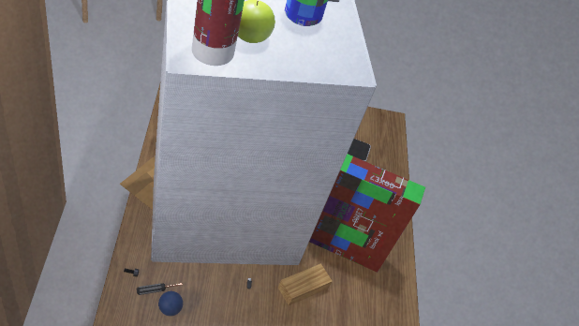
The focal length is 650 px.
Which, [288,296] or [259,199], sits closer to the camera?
[259,199]

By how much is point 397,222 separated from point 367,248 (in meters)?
0.144

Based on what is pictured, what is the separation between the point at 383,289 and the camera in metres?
1.652

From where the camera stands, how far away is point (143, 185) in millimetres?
1697

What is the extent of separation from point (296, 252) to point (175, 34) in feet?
2.201

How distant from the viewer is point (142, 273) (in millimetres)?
1538

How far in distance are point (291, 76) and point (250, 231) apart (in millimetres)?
486

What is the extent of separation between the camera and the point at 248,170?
131.5 centimetres

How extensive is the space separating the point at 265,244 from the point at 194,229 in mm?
185

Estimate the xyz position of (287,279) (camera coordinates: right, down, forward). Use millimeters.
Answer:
(-6, 282, 1567)

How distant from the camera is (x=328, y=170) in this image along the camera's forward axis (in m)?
1.342

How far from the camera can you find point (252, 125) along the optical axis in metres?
1.206

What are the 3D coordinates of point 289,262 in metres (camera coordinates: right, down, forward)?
(-0.001, 0.250, 1.629)

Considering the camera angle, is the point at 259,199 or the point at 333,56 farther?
the point at 259,199

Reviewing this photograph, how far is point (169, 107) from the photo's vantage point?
45.07 inches

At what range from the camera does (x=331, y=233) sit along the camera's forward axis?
5.367 feet
